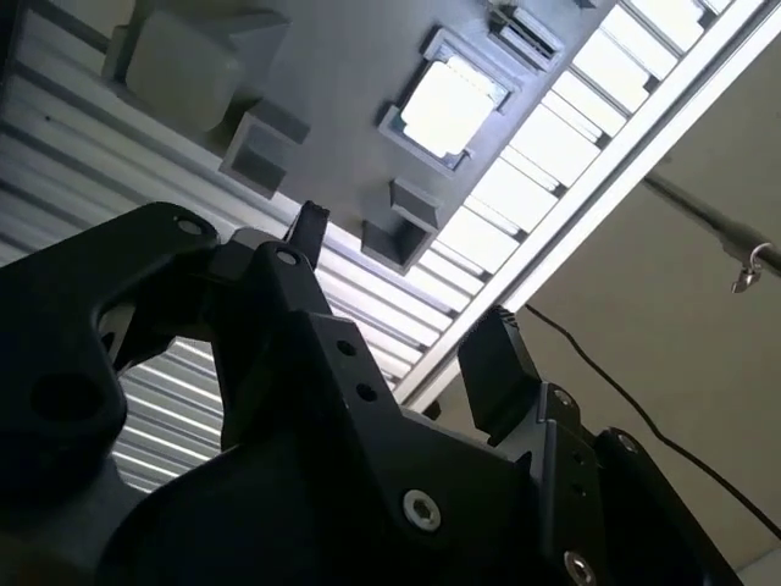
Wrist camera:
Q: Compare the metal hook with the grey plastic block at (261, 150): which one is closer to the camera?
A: grey plastic block
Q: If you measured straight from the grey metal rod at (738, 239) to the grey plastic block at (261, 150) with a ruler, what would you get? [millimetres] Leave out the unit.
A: 451
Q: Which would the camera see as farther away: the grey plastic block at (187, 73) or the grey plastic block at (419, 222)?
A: grey plastic block at (419, 222)
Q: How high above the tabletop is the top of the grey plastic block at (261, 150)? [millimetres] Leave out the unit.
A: 45
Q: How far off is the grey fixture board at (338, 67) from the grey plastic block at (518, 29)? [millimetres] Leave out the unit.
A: 100
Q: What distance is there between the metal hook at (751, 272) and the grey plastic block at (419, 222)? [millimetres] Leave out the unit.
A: 371
